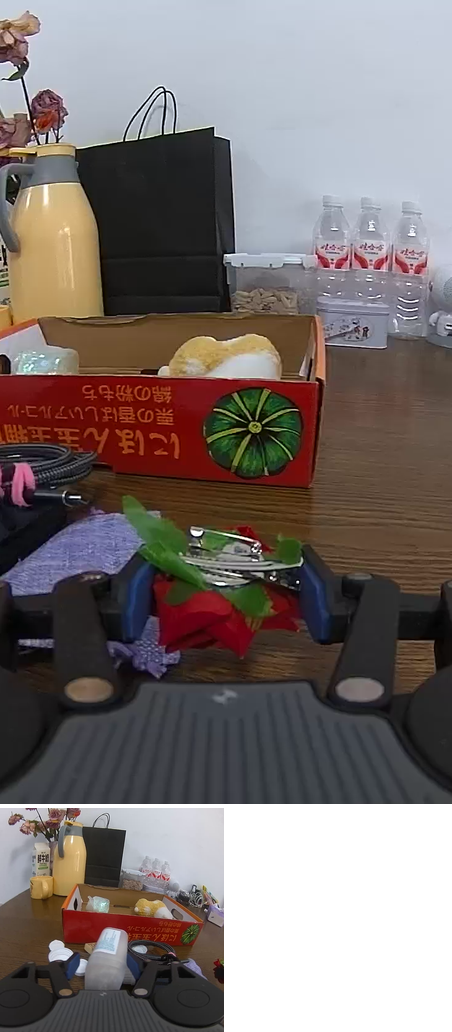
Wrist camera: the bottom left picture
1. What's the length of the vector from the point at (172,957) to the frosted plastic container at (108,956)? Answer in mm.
92 mm
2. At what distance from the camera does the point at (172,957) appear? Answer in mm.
157 mm
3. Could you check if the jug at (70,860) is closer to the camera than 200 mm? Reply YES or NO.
NO
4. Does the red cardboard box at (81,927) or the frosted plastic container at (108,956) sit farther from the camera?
The red cardboard box
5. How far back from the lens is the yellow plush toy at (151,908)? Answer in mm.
378 mm
